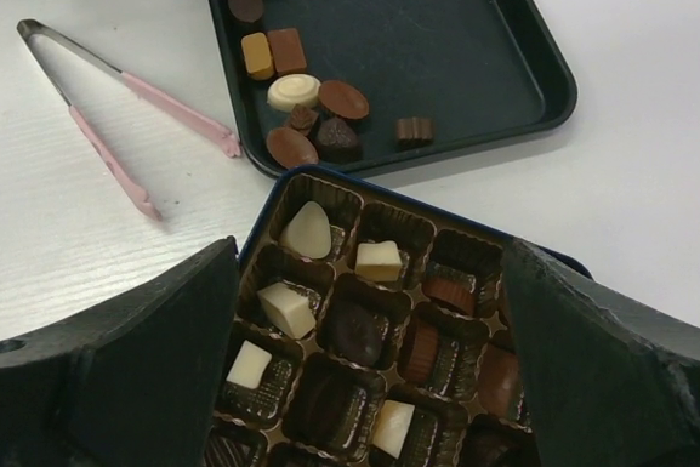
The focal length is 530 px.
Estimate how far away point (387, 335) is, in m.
0.28
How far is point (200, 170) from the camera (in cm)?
34.2
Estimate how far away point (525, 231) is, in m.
0.35
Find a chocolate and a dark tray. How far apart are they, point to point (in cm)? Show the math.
Chocolate: pixel (340, 146), depth ≈ 34.5 cm
Dark tray: pixel (408, 5), depth ≈ 42.3 cm
Difference across the image ≈ 13.0 cm
Depth difference = 42.3 - 34.5 = 7.8 cm
Straight-line distance = √(difference across the image² + depth difference²) = √(13.0² + 7.8²) = 15.2 cm
